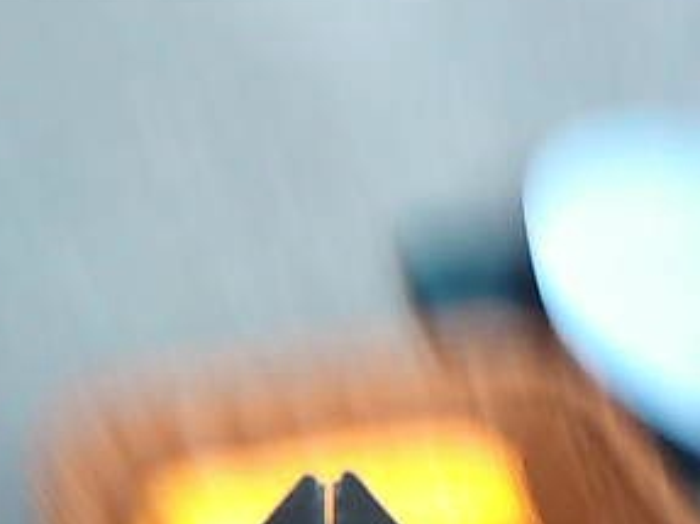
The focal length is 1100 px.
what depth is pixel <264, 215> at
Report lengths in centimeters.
54.5
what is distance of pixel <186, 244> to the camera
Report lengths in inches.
20.4
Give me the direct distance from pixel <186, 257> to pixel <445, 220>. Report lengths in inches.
5.4
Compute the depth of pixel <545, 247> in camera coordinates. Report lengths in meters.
0.517
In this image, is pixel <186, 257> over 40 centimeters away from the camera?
Yep.
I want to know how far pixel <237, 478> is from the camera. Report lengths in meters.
0.338
